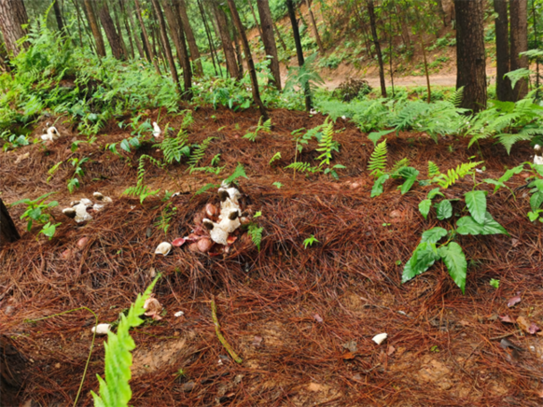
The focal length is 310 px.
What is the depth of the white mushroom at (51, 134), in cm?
432.0
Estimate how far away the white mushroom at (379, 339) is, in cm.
177.4
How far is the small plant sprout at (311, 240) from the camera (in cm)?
232.6
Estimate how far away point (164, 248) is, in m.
2.373
